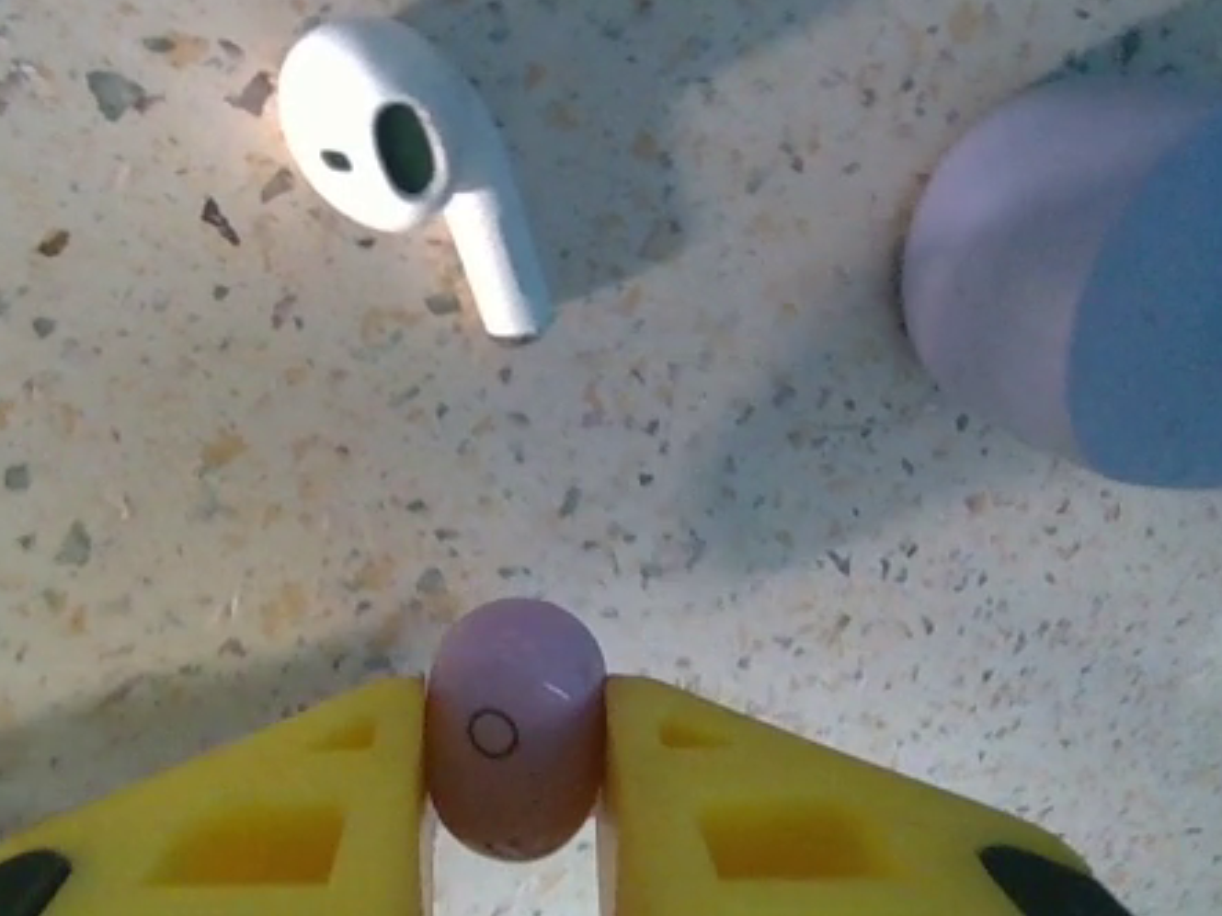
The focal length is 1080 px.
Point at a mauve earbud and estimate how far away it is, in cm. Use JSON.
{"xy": [517, 715], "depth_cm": 8.3}
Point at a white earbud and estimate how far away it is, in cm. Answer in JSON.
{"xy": [401, 158], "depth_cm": 7.2}
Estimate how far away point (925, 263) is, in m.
0.110
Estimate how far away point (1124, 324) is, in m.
0.097
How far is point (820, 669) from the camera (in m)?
0.135
